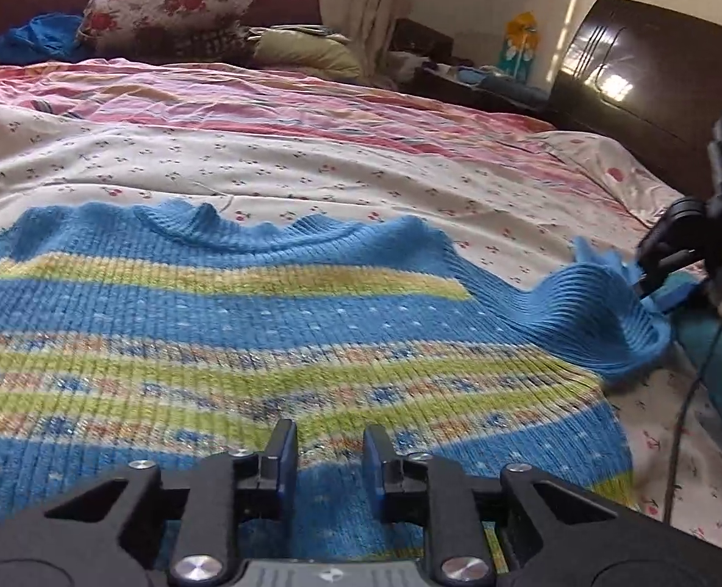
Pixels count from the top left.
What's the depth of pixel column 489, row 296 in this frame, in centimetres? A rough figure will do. 29 cm
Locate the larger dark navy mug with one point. no larger dark navy mug visible
